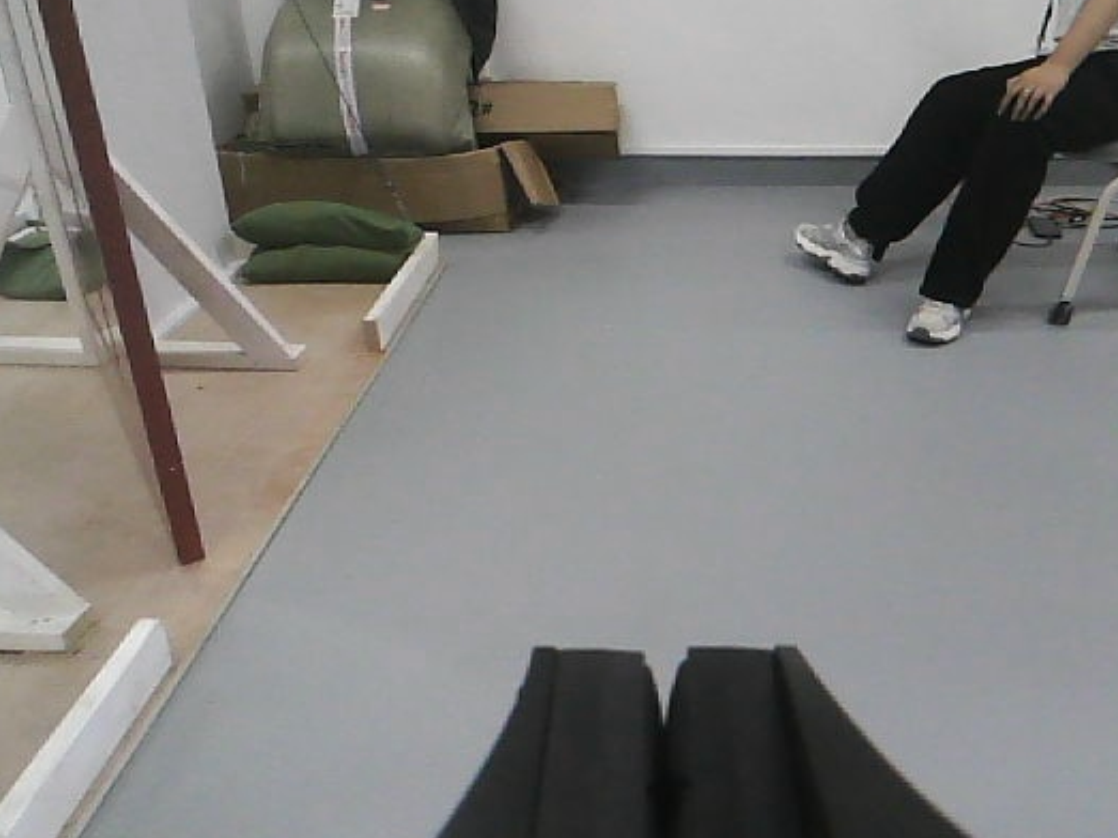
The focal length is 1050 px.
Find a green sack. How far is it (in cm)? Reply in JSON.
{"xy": [287, 223], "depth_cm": 278.8}
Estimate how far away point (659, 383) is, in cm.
232.7
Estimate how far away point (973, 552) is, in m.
1.751
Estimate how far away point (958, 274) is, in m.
2.472
